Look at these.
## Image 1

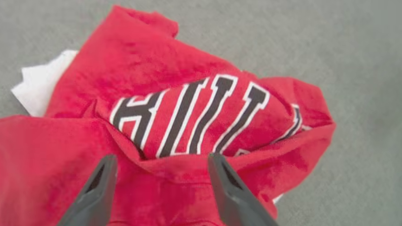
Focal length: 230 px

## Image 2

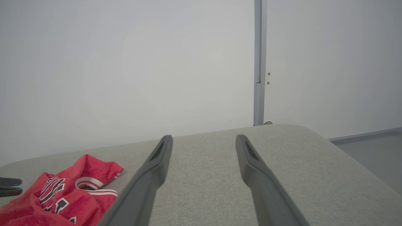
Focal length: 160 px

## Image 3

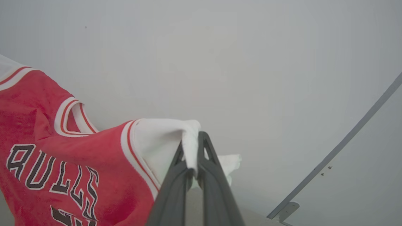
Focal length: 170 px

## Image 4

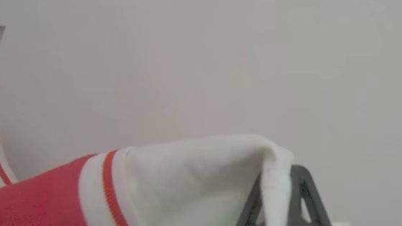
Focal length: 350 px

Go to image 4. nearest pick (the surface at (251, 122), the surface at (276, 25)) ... the surface at (276, 25)
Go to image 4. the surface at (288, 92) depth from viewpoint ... 29.9 cm
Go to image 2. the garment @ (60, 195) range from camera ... 21.8 cm
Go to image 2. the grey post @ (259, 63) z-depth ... 61.7 cm
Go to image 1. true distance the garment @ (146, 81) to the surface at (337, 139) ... 21.5 cm
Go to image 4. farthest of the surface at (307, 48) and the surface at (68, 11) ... the surface at (68, 11)
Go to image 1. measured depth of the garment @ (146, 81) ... 16.6 cm
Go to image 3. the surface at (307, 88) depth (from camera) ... 44.3 cm
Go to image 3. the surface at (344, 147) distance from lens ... 50.9 cm
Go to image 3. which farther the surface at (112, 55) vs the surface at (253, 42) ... the surface at (112, 55)
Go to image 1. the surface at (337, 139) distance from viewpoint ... 26.5 cm
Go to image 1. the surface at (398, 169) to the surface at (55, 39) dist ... 40.7 cm
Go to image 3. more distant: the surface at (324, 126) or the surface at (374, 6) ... the surface at (324, 126)
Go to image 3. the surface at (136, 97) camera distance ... 55.0 cm
